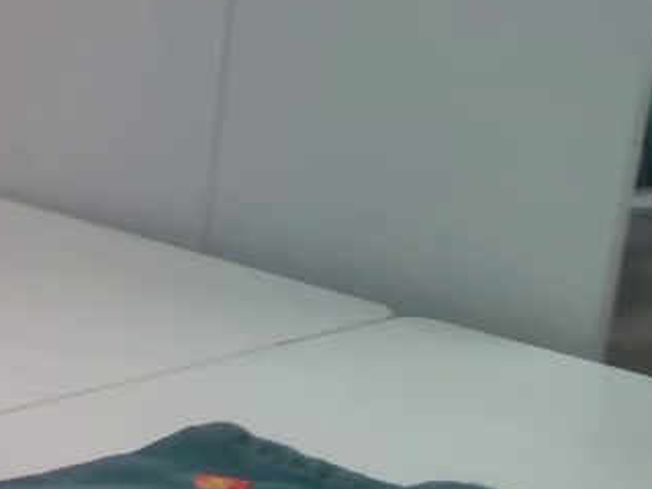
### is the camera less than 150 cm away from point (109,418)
Yes.

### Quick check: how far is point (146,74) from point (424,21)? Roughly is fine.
About 29 cm, straight-line.

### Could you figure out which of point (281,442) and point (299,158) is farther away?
Point (299,158) sits farther back.

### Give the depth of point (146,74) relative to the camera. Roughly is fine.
It's 118 cm away.

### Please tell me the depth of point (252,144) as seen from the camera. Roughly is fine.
It's about 113 cm away.

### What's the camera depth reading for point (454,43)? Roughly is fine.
Approximately 102 cm.

